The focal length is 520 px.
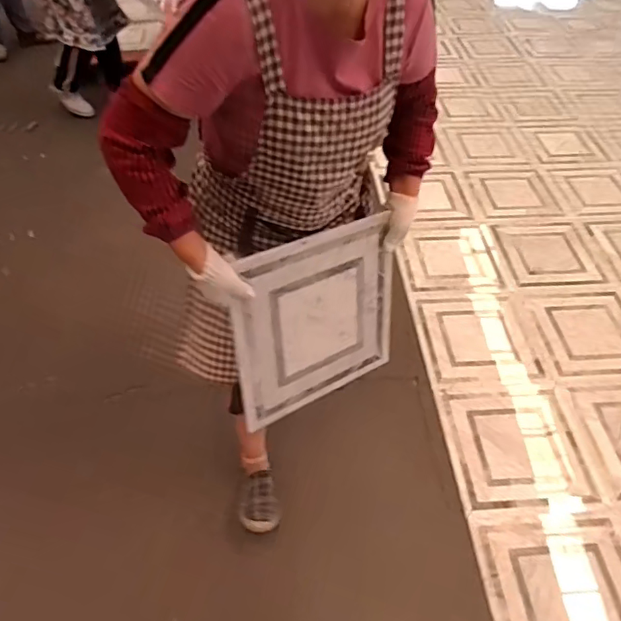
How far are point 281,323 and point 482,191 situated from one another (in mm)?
1679

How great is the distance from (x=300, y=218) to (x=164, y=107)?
0.318 m

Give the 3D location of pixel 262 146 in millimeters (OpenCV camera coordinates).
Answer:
(-78, -266, 837)

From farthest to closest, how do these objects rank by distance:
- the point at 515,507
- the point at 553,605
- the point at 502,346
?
the point at 502,346, the point at 515,507, the point at 553,605

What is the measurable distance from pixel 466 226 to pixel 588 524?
4.129 feet

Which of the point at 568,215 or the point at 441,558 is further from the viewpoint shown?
the point at 568,215

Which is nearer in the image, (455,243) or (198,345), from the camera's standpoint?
(198,345)

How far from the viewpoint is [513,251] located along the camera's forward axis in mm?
2150

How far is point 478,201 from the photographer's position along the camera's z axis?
2347mm

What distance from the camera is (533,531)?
4.499ft

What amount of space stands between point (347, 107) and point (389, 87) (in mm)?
92

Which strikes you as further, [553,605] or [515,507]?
[515,507]

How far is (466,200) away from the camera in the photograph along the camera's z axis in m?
2.348

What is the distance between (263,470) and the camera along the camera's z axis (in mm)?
1362

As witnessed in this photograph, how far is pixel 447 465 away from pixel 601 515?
0.418 meters

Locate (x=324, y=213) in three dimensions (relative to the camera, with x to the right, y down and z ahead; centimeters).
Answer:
(2.7, -18.4, 98.1)

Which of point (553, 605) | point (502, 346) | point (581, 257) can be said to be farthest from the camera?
point (581, 257)

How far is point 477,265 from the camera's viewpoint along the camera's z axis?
6.924 feet

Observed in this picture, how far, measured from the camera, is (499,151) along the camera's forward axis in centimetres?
265.7

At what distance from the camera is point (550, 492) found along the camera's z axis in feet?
4.924

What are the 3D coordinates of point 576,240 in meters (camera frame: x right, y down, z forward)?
(1.099, -0.287, 2.138)

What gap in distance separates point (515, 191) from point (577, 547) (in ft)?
5.158

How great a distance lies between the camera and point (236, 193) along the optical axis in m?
0.969
